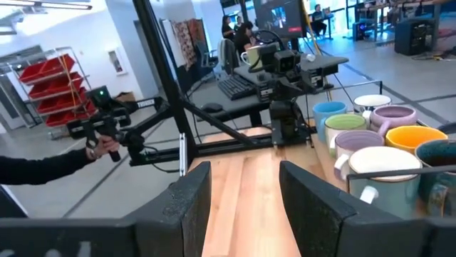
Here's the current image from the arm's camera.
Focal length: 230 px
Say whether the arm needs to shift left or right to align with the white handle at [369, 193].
right
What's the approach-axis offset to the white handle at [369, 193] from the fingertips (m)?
0.186 meters
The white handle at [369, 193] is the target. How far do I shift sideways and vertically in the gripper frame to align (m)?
right 0.198 meters / down 0.148 meters
